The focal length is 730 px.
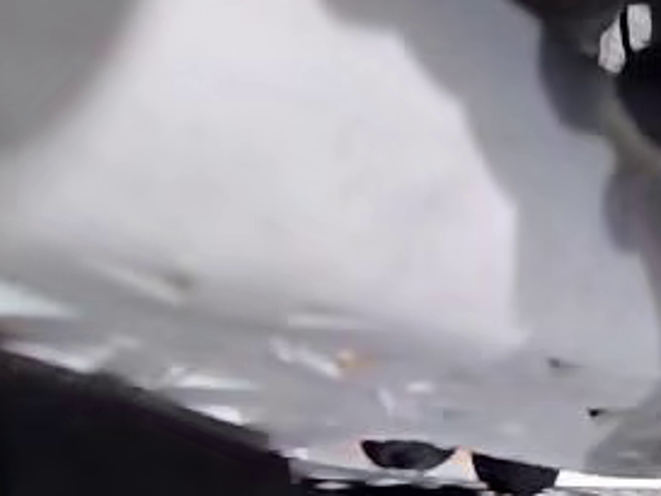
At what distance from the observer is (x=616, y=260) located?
0.217 ft

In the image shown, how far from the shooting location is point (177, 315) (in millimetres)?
73

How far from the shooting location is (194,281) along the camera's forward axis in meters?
0.07

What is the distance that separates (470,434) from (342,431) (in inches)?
0.73

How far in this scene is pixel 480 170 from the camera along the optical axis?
0.204 ft

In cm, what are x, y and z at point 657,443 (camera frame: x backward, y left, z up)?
(-8.6, -4.1, -2.5)

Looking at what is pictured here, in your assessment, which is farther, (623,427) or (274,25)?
(623,427)

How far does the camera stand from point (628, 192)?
0.207ft

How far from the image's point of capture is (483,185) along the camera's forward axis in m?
0.06

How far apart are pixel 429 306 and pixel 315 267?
0.01 m

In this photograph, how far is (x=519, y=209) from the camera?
0.06 metres

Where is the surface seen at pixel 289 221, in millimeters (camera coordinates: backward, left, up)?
(-63, 3, 2)

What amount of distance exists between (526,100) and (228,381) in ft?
0.15

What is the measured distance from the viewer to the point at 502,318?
7.0 cm

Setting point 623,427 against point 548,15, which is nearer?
point 548,15

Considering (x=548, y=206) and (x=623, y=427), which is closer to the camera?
(x=548, y=206)

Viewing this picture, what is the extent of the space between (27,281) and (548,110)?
0.156 feet

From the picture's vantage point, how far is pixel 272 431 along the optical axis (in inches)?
3.97

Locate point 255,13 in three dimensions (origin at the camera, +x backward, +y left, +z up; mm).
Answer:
(-60, 5, 17)

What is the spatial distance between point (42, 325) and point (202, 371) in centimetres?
1.6

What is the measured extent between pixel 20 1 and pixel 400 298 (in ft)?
0.12
